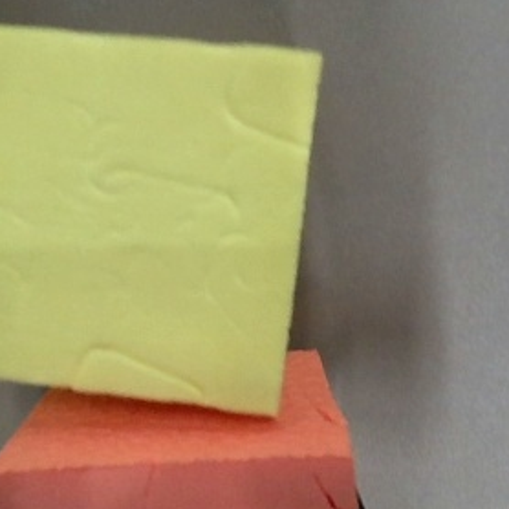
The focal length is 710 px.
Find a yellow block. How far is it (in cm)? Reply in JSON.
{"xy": [118, 178], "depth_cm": 11.4}
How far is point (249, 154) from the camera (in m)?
0.113
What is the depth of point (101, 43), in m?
0.113
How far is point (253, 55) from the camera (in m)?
0.111
